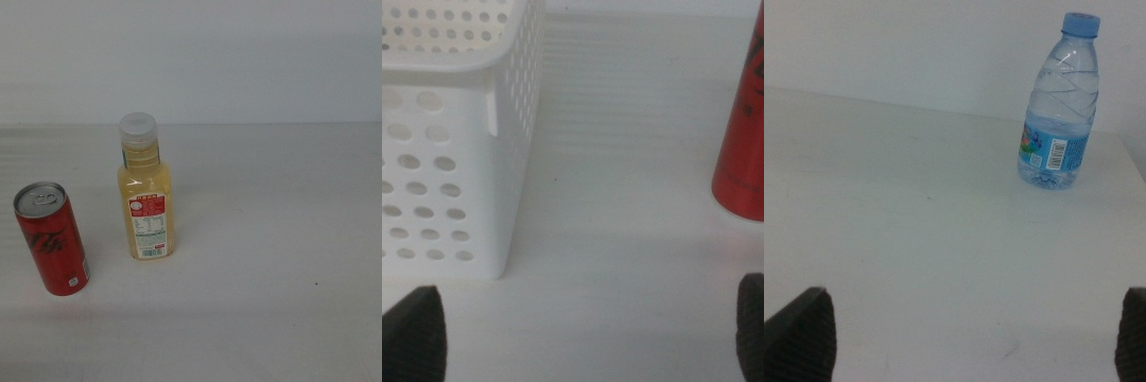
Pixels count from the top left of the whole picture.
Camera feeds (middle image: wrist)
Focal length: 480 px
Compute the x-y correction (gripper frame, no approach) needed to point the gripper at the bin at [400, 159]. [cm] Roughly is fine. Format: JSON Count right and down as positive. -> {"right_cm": -8, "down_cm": -1}
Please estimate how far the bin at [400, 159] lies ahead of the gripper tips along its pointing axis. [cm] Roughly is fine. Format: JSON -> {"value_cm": 10}
